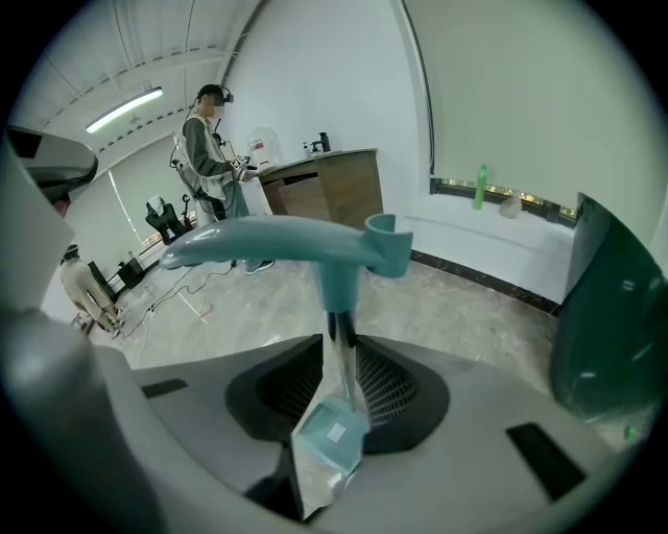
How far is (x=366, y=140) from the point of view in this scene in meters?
0.84

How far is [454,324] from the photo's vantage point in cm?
66.1

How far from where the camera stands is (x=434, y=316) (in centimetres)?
73.1

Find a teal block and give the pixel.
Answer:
(331, 434)

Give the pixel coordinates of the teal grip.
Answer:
[280,244]

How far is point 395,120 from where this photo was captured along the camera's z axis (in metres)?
0.66

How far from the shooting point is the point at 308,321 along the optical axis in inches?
34.56

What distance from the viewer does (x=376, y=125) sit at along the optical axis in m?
0.74

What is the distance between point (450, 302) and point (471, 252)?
12.69 inches

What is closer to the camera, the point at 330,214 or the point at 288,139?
the point at 330,214

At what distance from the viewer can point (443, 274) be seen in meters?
0.94

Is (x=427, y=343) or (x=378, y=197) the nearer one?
(x=427, y=343)

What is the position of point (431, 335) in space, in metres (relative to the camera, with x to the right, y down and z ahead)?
(0.465, 0.350, 0.656)

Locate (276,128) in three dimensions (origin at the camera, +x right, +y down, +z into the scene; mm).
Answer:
(-644, -1463, 1349)

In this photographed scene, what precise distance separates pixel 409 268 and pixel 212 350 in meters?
1.46

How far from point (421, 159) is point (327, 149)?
0.69 meters

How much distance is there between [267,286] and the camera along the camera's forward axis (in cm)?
121.6

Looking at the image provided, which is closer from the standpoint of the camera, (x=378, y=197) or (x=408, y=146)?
(x=408, y=146)

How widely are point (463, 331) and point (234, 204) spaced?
165.7cm
